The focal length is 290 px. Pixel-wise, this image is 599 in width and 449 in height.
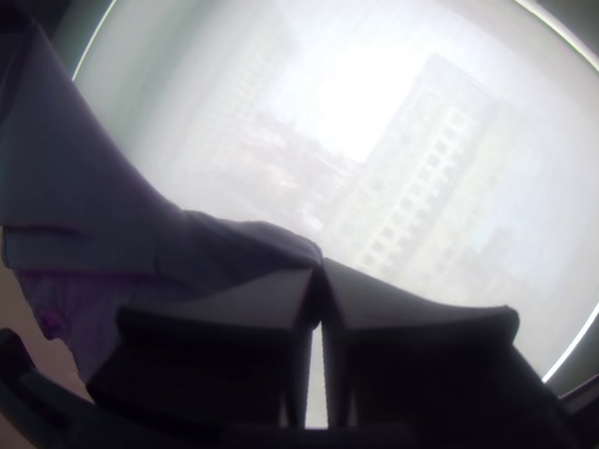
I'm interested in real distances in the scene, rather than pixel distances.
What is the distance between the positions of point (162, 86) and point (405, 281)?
750 millimetres

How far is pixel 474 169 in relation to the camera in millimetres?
481

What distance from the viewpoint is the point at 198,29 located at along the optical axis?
57.3cm

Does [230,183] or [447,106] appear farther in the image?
[230,183]

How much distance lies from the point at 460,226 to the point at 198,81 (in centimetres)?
67.1

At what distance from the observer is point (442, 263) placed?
0.529m

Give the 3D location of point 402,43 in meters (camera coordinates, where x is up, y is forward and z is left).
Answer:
(0.365, 0.469, -0.207)

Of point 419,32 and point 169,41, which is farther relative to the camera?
point 169,41

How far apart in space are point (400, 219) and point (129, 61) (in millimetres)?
859

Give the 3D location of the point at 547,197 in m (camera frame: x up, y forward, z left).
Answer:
(0.040, 0.442, -0.530)

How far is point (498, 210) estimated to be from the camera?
48.1 centimetres

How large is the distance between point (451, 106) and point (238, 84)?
0.457 metres

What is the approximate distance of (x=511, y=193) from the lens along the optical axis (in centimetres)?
46.7

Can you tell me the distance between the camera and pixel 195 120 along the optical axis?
609 millimetres

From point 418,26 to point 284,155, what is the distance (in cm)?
40.4

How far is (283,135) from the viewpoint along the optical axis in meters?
0.562

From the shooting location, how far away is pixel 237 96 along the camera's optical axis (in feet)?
1.880

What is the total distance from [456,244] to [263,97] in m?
0.505

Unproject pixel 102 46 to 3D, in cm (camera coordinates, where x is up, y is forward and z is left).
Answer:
(57.7, 66.7, 70.4)

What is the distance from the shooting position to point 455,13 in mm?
421
